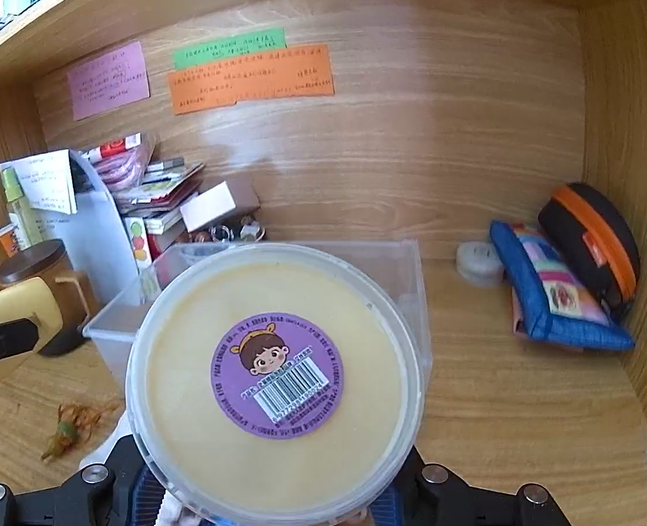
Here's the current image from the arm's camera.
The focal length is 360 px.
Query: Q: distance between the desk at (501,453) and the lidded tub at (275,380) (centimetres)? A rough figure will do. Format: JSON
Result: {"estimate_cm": 22}
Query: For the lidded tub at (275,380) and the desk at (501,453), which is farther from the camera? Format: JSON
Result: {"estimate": "desk"}
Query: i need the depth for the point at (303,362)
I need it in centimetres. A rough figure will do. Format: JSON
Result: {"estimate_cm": 8}
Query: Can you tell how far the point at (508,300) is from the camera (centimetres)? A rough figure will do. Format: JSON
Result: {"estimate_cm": 38}
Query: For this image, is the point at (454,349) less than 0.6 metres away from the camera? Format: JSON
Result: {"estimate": true}
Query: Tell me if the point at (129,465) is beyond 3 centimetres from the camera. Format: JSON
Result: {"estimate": true}
